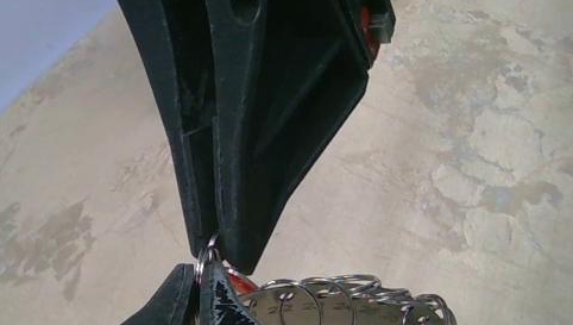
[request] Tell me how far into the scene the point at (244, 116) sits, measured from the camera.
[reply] 0.144 meters
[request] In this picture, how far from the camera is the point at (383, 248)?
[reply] 0.351 meters
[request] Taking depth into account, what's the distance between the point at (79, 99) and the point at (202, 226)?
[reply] 0.531 meters
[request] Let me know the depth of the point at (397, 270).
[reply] 0.336 meters
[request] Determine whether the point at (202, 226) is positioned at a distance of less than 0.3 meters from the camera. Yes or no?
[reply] yes
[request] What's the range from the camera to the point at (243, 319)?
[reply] 0.096 meters
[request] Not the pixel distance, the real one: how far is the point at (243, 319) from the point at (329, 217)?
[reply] 0.289 meters
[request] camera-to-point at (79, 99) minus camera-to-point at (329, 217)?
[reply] 0.239 meters
